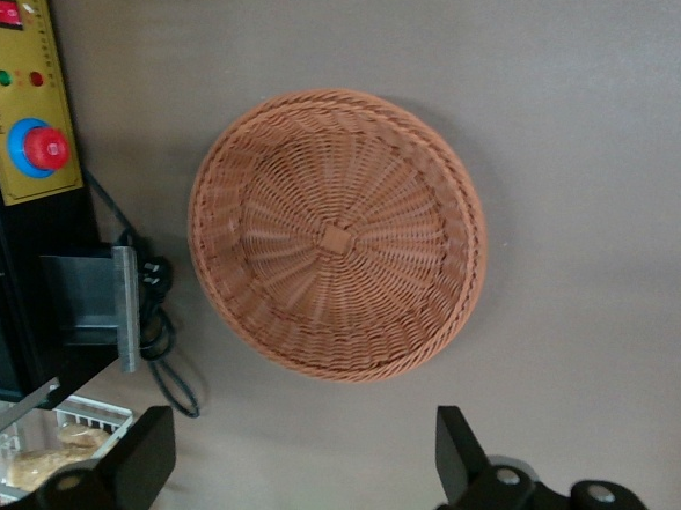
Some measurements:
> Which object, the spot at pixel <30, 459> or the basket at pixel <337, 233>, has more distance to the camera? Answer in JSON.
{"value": "spot at pixel <30, 459>"}
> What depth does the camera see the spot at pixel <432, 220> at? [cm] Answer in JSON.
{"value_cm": 43.7}
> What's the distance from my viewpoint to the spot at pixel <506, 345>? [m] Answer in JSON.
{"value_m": 0.476}
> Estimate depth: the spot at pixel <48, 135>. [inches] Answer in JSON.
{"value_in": 17.8}
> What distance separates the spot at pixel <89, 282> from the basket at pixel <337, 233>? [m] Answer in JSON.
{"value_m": 0.279}
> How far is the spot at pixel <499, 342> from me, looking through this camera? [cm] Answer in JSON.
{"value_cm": 47.7}
